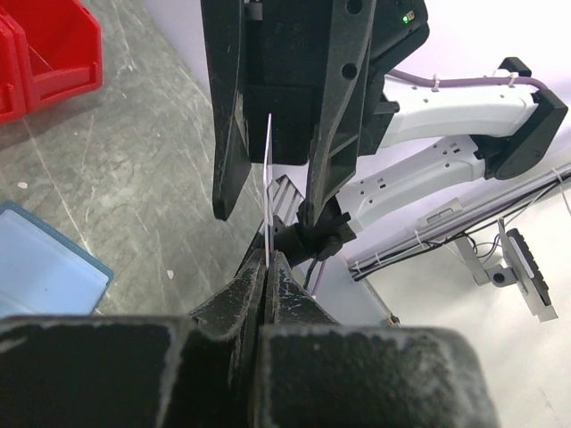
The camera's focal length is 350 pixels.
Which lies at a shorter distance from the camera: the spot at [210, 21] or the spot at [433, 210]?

spot at [210, 21]

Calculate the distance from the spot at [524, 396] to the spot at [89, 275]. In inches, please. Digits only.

55.9

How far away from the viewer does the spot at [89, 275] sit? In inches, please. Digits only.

11.6

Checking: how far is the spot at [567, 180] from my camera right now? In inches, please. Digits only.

28.3

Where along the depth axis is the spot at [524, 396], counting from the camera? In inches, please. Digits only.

45.9

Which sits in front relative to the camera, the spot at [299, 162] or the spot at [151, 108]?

spot at [299, 162]

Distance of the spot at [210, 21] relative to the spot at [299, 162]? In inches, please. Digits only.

3.8

